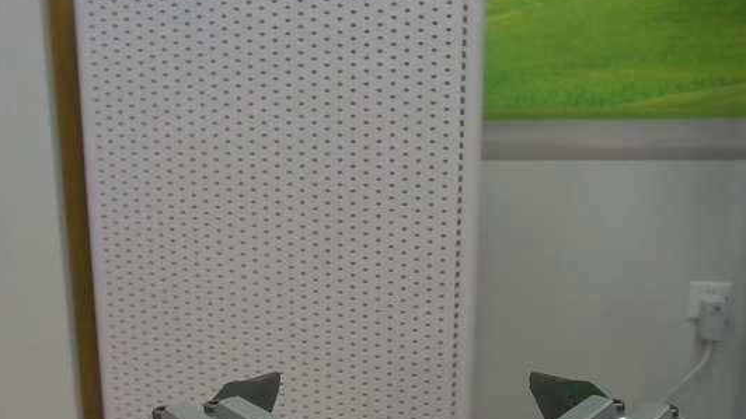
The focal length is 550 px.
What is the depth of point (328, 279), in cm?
75.0
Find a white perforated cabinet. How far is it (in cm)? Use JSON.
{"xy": [271, 208], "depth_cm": 74.7}
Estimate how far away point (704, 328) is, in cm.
116.7
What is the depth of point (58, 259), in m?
0.832
